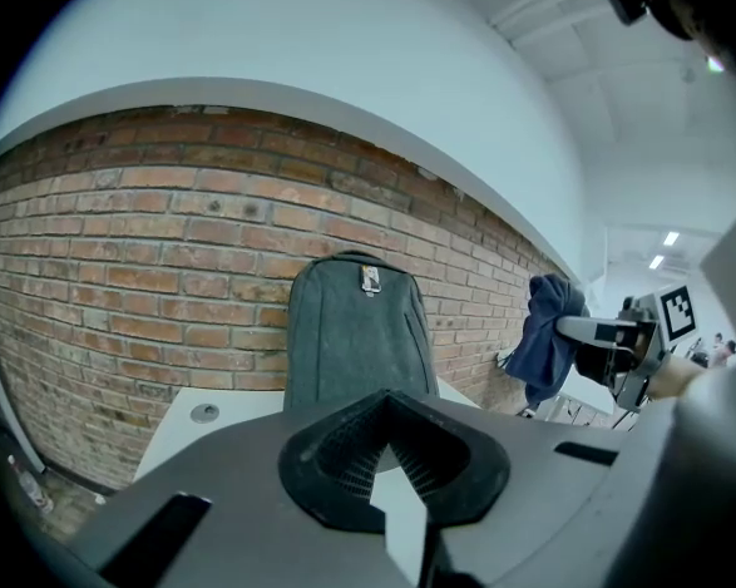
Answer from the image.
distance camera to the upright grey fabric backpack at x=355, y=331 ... 32.0 cm
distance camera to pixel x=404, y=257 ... 54.2 cm
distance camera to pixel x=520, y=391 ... 116.4 cm
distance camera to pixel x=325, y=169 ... 41.9 cm
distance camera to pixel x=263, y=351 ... 42.7 cm
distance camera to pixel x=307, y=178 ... 40.8 cm
